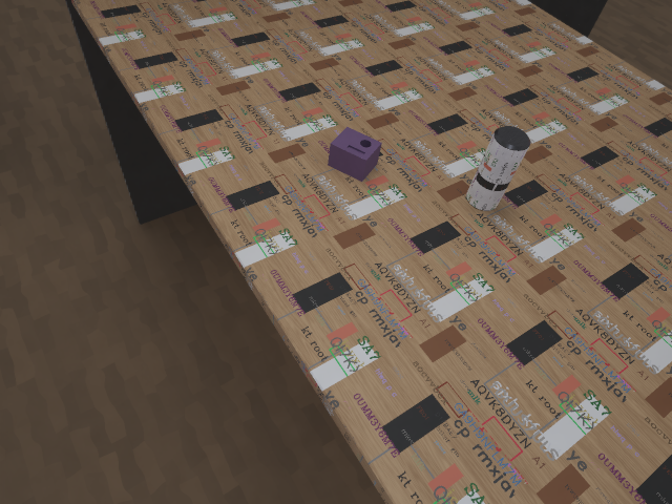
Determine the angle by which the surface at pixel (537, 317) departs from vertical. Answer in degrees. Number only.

90

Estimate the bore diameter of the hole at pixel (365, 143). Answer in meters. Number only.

0.02

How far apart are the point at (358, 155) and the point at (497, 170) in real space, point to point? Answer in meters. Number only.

0.21

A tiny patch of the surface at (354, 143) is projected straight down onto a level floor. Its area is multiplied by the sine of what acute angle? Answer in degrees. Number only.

88

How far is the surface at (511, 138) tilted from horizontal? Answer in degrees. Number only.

0

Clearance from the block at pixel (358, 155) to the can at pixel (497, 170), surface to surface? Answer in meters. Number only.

0.16

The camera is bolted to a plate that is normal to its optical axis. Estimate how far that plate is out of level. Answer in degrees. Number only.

38

